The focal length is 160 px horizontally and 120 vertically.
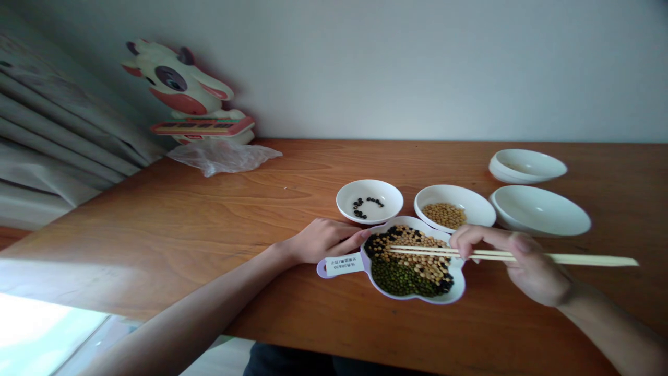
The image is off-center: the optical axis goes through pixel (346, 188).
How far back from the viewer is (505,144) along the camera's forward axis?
0.470 m

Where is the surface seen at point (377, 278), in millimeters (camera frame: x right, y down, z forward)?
(42, 162, 221)

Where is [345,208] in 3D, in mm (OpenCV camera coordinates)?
(-2, 50, 312)

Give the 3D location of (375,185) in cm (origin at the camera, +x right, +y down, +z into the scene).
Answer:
(5.4, -0.9, 31.1)

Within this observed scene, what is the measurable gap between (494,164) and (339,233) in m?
0.389

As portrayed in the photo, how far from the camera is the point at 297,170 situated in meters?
0.437

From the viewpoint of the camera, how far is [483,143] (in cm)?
47.8

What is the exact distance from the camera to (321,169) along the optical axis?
43.4 cm

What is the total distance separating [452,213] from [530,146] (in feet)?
1.410

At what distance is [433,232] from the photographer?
25.9cm

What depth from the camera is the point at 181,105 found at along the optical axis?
1.412 feet

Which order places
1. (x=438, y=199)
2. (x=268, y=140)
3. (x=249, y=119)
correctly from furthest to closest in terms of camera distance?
(x=268, y=140) → (x=249, y=119) → (x=438, y=199)

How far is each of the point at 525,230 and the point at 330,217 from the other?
310mm

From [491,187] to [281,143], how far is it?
1.987 feet

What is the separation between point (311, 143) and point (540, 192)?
1.821ft

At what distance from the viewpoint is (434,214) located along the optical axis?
302mm

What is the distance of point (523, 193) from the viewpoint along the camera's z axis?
0.290 m

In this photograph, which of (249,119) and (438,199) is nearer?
(438,199)

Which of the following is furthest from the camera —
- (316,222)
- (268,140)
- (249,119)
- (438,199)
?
(268,140)

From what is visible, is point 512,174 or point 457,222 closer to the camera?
point 457,222

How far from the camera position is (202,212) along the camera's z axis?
353mm

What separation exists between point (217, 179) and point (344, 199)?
1.212 feet
